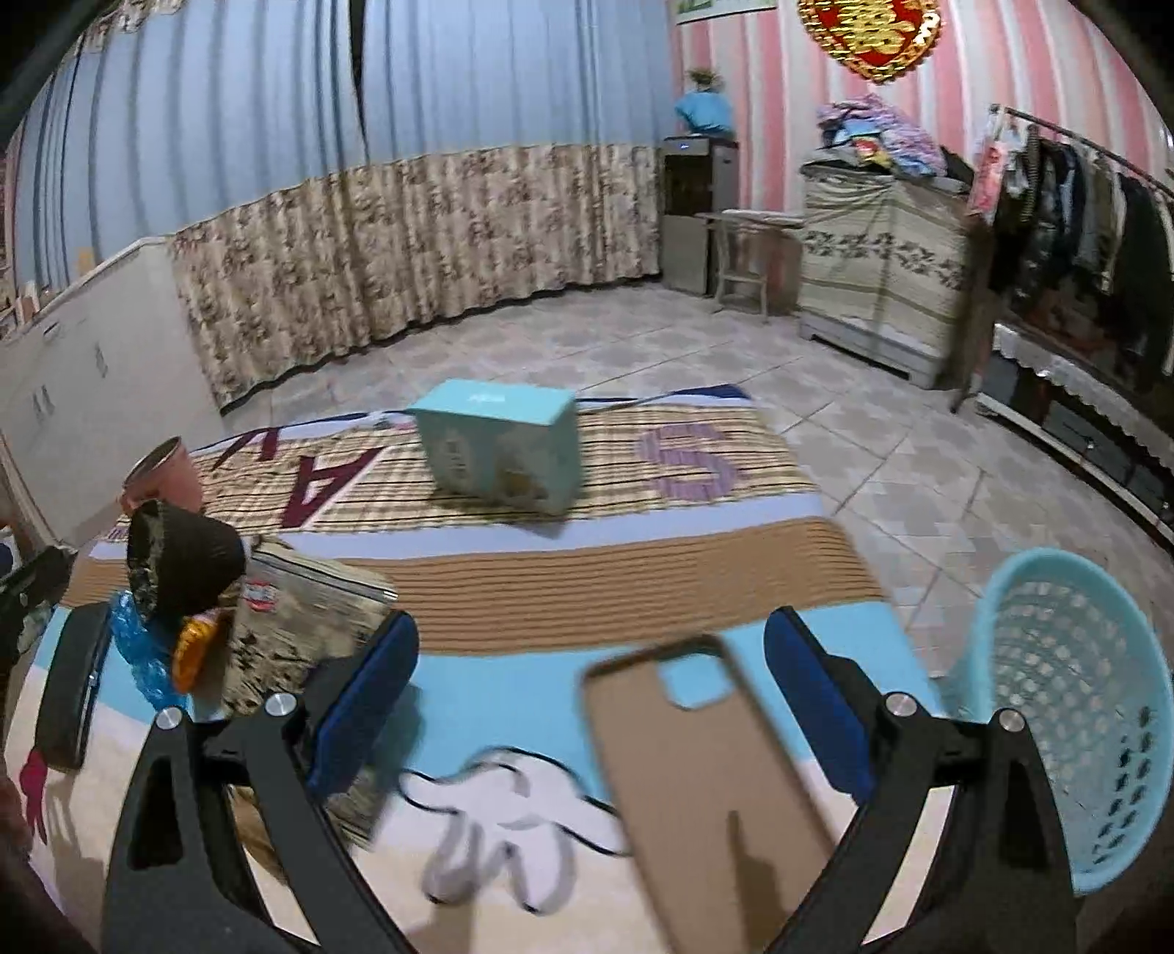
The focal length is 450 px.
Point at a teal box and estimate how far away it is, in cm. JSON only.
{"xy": [495, 442], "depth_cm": 27.8}
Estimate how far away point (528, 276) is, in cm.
243.3
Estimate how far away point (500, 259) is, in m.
2.279
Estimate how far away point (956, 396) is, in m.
1.436
